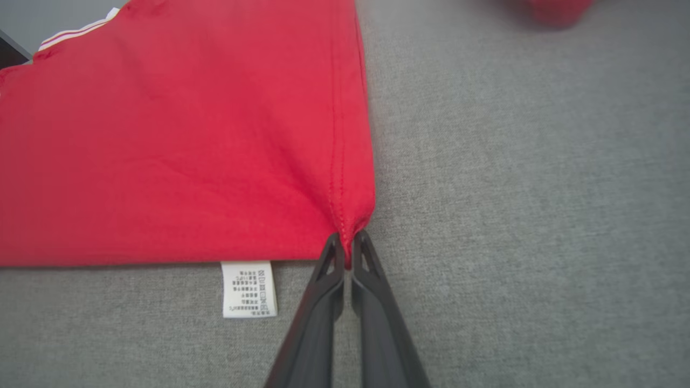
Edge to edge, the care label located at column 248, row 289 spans 24 mm.
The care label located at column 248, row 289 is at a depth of 117 mm.
